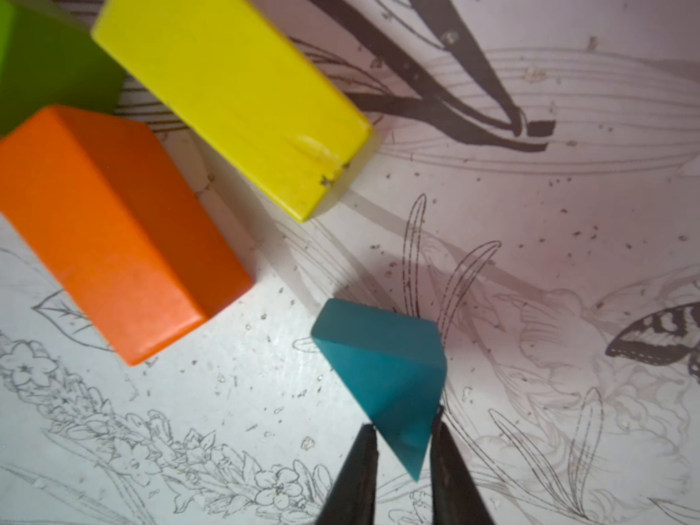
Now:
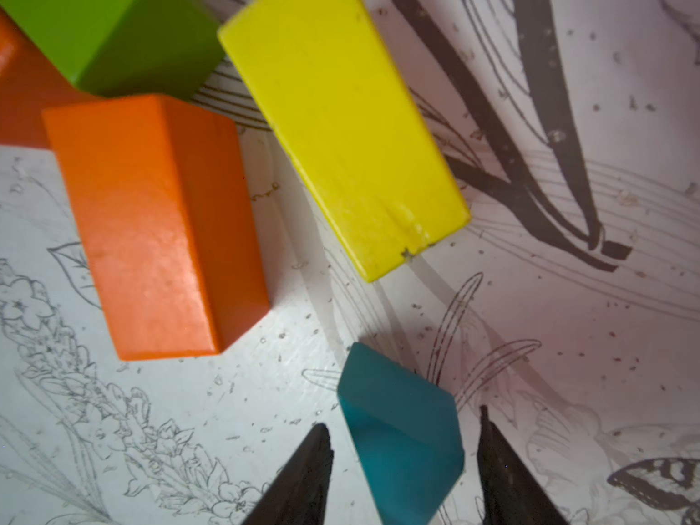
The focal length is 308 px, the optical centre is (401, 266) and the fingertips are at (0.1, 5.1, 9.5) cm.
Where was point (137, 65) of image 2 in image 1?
[40, 96]
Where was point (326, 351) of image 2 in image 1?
[307, 317]
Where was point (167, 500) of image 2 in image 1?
[213, 505]
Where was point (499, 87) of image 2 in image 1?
[381, 9]
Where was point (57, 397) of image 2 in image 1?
[86, 442]
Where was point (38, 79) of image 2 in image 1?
out of view
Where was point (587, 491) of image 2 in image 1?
[590, 369]
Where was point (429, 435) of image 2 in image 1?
[413, 355]
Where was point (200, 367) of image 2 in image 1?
[201, 371]
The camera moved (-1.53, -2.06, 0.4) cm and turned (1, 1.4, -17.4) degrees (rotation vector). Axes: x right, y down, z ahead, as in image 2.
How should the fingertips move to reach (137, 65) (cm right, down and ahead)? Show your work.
Match in image 1: (40, 96)
Lens distortion: small
Corrected for the turn = (40, 96) rotated by (-1, -1.4, 17.4) degrees = (95, -4)
Shift in y = -4 − 65 = -69 px
Pixels from centre = -4 − 266 = -270 px
Depth = (focal length × move down − pixels from centre × move ahead) ÷ shift = (308 × (-2.06) − (-270) × 0.4) ÷ (-69) = (-634.48 − (-108)) ÷ (-69) = -526.48 ÷ (-69) = 7.6 cm
Right of the camera ≈ -6.6 cm
Down from the camera ≈ -4.7 cm
Offset = (right, down, depth) − fingertips = (-6.6, -4.7, 7.6) − (0.1, 5.1, 9.5) = (-6.7, -9.8, -1.9) cm
Between the fingers? no
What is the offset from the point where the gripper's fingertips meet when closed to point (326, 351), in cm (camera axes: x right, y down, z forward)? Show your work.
Match in image 1: (307, 317)
Lens distortion: small
Corrected for the turn = (307, 317) rotated by (-1, -1.4, 17.4) degrees = (287, 291)
Shift in y = 291 − 351 = -60 px
Pixels from centre = 291 − 266 = 25 px
Depth = (focal length × move down − pixels from centre × move ahead) ÷ shift = (308 × (-2.06) − 25 × 0.4) ÷ (-60) = (-634.48 − 10) ÷ (-60) = -644.48 ÷ (-60) = 10.7 cm
Right of the camera ≈ -2.6 cm
Down from the camera ≈ 2.7 cm
Offset = (right, down, depth) − fingertips = (-2.6, 2.7, 10.7) − (0.1, 5.1, 9.5) = (-2.7, -2.4, 1.2) cm
Between the fingers? no
